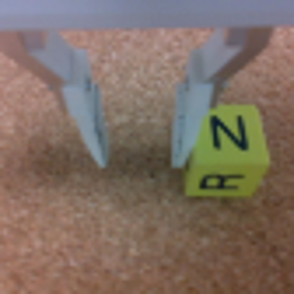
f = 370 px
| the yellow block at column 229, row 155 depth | 0.164 m |
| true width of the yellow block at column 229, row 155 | 0.031 m |
